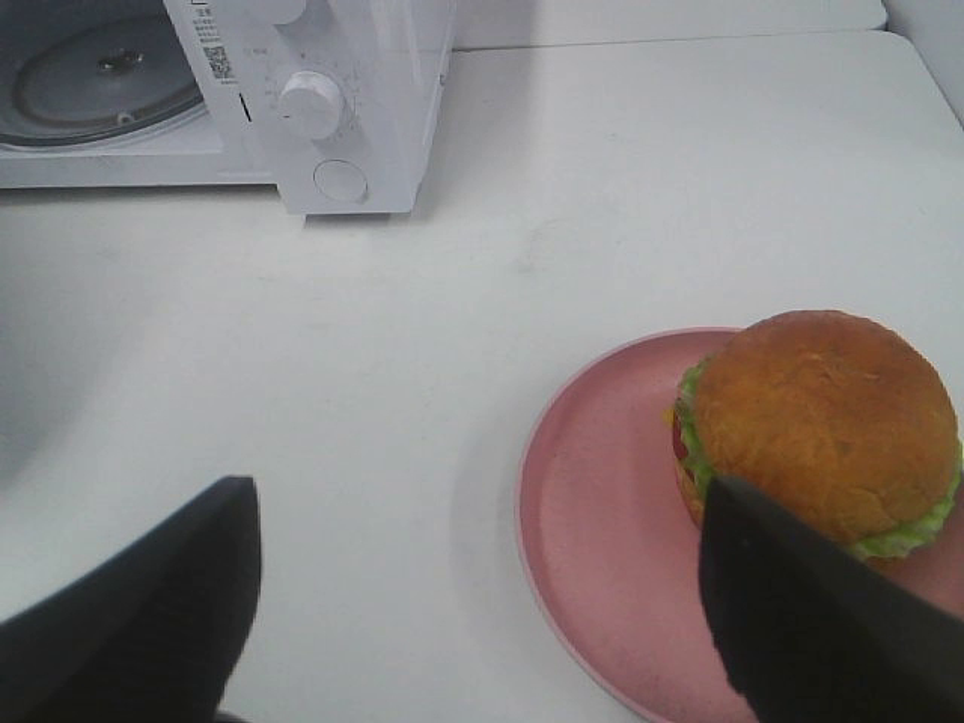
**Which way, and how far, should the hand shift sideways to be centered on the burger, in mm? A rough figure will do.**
right by 132

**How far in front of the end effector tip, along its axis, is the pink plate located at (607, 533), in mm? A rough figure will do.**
201

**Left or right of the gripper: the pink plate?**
right

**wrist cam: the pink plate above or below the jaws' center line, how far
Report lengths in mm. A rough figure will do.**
down by 148

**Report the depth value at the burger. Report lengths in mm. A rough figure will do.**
291

